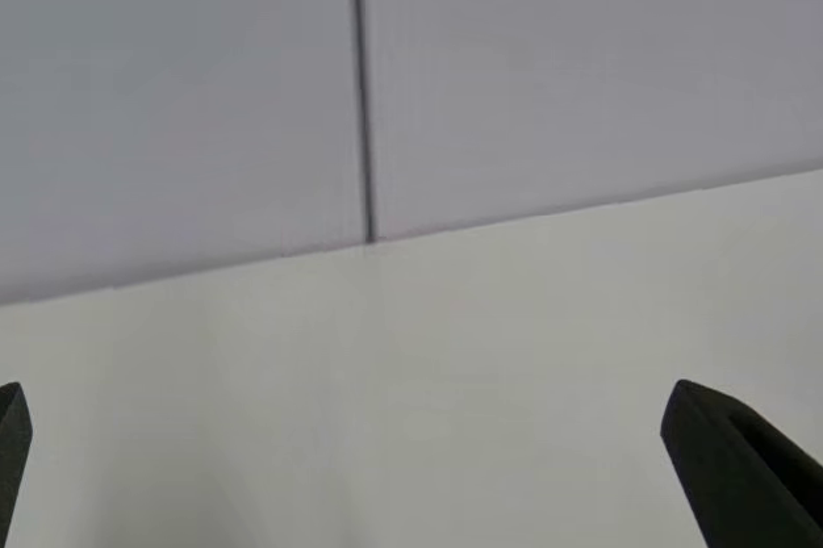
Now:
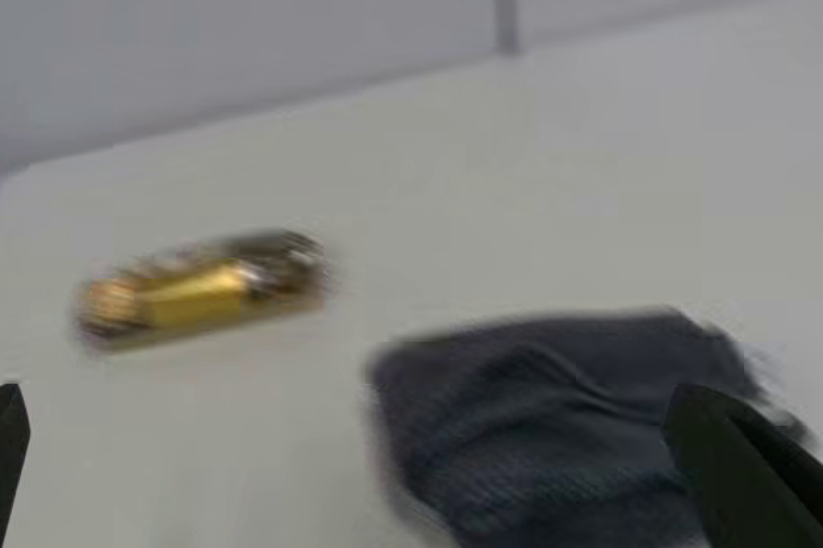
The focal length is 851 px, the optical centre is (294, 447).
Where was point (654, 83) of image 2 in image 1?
[532, 336]
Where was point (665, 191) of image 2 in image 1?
[543, 534]
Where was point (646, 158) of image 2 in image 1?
[524, 472]
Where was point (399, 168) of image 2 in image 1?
[272, 432]
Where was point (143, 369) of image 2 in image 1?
out of view
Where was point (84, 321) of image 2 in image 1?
out of view
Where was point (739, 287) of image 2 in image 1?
out of view
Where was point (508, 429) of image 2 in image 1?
out of view
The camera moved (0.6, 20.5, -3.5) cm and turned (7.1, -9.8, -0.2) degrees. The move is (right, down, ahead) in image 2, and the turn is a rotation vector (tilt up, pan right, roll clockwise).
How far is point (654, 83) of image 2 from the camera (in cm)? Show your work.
Match in image 1: (532, 336)
Lens distortion: small
Without the rotation = (532, 336) rotated by (-7.1, 9.8, 0.2) degrees = (696, 440)
Disparity in y = 440 - 83 = 357 px
Pixels from centre = 440 - 447 = -7 px
Depth = (focal length × move down - pixels from centre × move ahead) / disparity = (851 × 20.5 - (-7) × (-3.5)) / 357 = (17445.5 - 24.5) / 357 = 17421 / 357 = 48.8 cm
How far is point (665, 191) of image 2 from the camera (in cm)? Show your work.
Match in image 1: (543, 534)
Lens distortion: small
Without the rotation = (543, 534) rotated by (-7.1, 9.8, 0.2) degrees = (718, 654)
Disparity in y = 654 - 191 = 463 px
Pixels from centre = 654 - 447 = 207 px
Depth = (focal length × move down - pixels from centre × move ahead) / disparity = (851 × 20.5 - 207 × (-3.5)) / 463 = (17445.5 - (-724.5)) / 463 = 18170 / 463 = 39.2 cm
